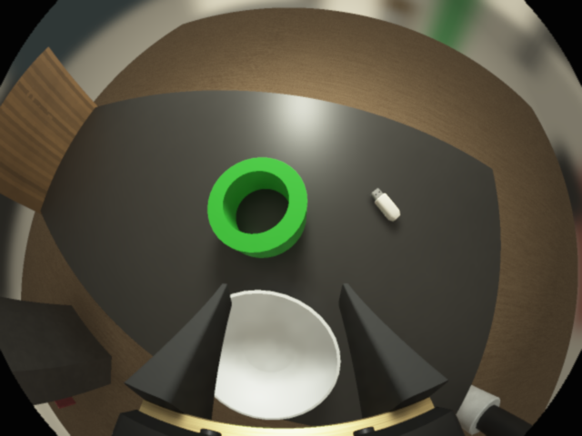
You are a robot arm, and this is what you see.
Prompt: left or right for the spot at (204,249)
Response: For the spot at (204,249), it's left.

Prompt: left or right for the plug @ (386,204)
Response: For the plug @ (386,204), it's right.

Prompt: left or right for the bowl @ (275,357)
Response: For the bowl @ (275,357), it's left.

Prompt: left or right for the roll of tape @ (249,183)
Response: For the roll of tape @ (249,183), it's left.

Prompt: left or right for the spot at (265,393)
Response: For the spot at (265,393), it's left.

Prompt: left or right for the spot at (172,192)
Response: For the spot at (172,192), it's left.

